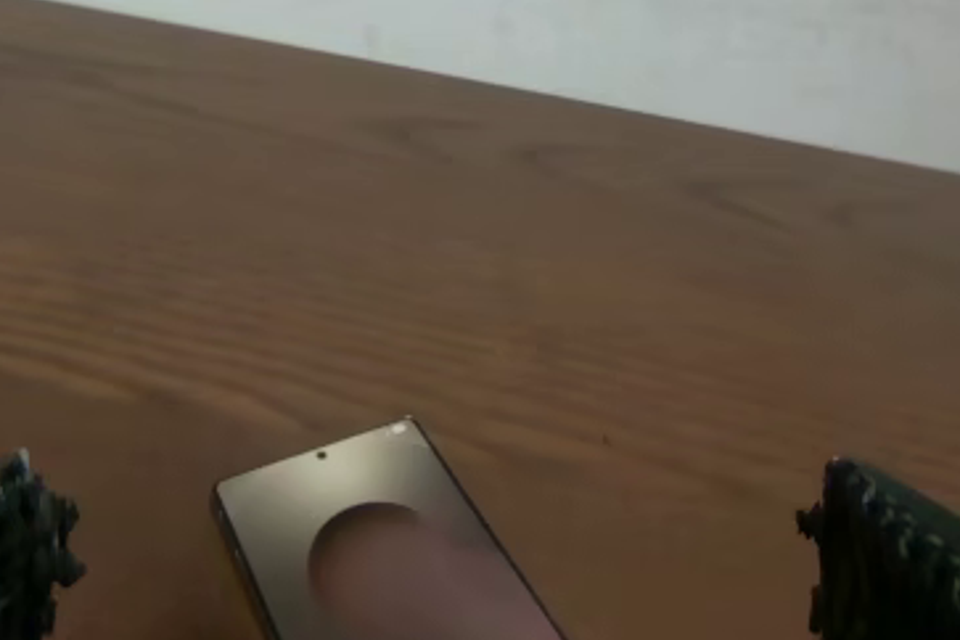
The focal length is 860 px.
1. Compute the displacement from the fingertips to the phone in the end-effector frame.
[a] left by 20 mm, down by 147 mm, forward by 111 mm
[b] left by 20 mm, up by 147 mm, forward by 111 mm
[c] right by 20 mm, up by 147 mm, forward by 111 mm
[d] right by 20 mm, down by 147 mm, forward by 111 mm
[a] left by 20 mm, down by 147 mm, forward by 111 mm
